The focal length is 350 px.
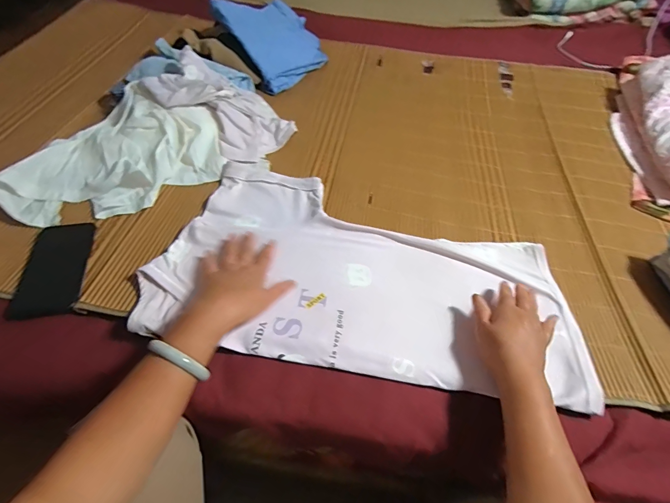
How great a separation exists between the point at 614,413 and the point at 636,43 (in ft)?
4.463

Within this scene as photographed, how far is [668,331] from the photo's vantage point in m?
0.520

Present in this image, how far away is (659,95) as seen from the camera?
0.820 meters

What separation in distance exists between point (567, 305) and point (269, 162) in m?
0.576

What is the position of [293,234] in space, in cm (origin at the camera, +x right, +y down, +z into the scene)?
(-7.0, -2.8, 58.1)

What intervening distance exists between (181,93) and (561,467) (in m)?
0.783

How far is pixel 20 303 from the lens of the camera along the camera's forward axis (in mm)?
478

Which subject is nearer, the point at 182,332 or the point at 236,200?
the point at 182,332

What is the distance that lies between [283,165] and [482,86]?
2.097ft

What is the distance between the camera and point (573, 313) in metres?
0.535

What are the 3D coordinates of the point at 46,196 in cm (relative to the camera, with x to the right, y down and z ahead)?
(-48.5, -9.3, 58.5)

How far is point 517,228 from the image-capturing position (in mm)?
660

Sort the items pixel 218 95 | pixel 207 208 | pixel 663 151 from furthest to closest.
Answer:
pixel 663 151 > pixel 218 95 > pixel 207 208

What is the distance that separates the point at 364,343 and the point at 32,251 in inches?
20.06

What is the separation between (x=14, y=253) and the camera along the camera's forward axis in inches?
20.43

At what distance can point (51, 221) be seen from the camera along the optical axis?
56.5 cm

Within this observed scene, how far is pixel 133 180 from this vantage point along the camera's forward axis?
598 millimetres

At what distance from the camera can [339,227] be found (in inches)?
23.62

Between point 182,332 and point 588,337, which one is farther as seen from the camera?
point 588,337

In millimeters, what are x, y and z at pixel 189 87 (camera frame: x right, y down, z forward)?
(-275, -309, 658)

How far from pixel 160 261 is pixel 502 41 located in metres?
1.290

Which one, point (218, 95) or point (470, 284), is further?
point (218, 95)

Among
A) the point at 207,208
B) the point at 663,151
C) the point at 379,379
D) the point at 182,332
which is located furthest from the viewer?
the point at 663,151
